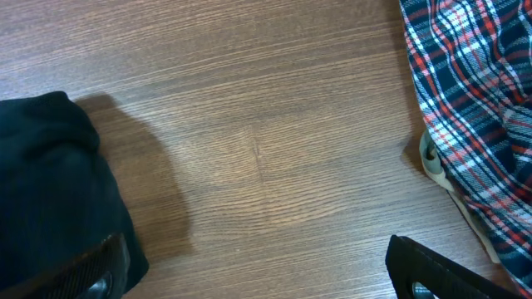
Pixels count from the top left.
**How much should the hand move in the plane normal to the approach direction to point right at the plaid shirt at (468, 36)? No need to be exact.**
right 19 centimetres, up 6 centimetres

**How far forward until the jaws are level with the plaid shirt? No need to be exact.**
19 centimetres

